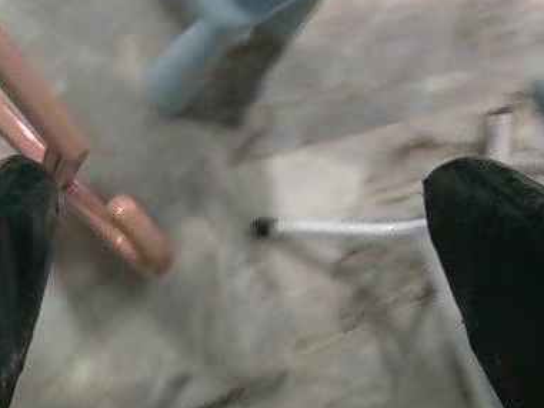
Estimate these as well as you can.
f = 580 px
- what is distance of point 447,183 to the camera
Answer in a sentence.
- Point 447,183 has a depth from the camera of 9.8 centimetres.
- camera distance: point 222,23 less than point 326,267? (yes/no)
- yes
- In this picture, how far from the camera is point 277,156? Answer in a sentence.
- Point 277,156 sits 93.5 centimetres from the camera.
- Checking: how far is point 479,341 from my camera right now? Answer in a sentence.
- From the look of it, point 479,341 is 9.3 centimetres from the camera.
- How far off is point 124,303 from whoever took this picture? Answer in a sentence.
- The z-distance from the camera to point 124,303 is 80.8 centimetres.
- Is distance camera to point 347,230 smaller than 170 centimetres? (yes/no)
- yes
